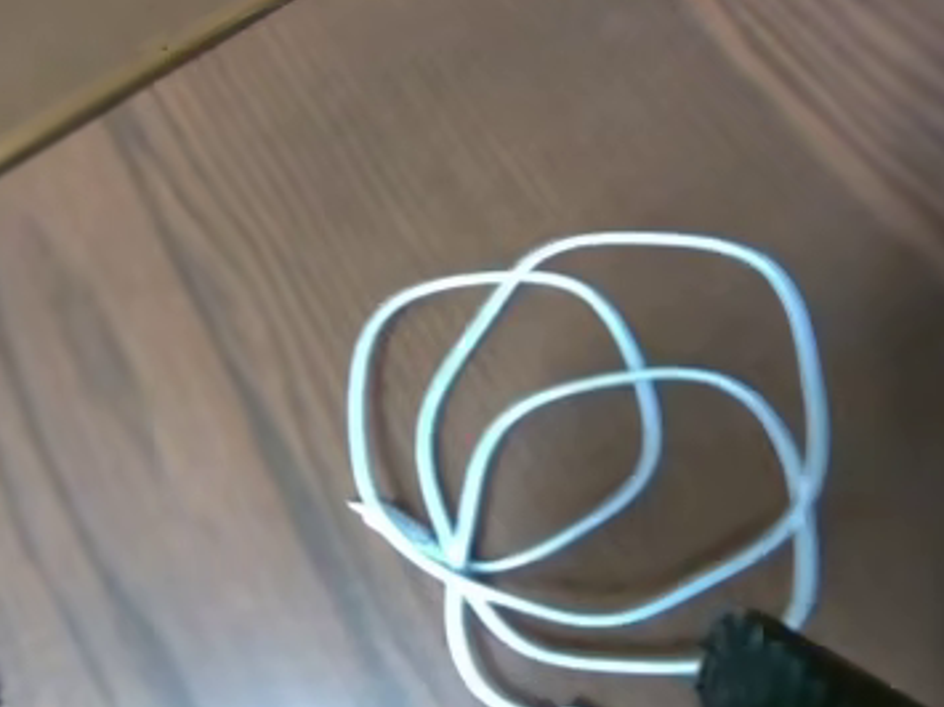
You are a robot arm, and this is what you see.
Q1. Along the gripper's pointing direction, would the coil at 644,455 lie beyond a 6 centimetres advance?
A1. yes

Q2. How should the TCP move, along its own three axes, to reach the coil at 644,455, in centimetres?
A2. right by 8.5 centimetres, down by 5.9 centimetres, forward by 13.7 centimetres

